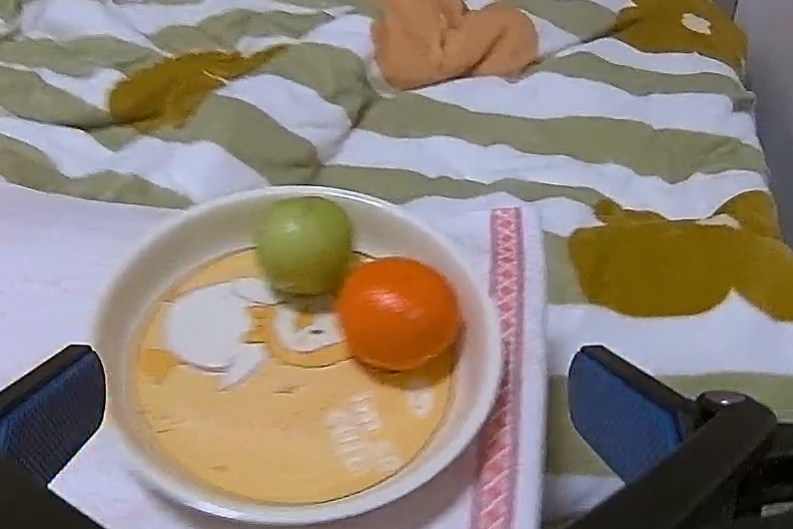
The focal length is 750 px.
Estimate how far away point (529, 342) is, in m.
0.375
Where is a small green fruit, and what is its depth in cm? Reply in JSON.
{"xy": [306, 235], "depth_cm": 37.9}
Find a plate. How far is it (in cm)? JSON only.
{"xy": [211, 231], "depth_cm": 41.6}
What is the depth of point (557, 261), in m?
0.589
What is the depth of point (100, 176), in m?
0.717
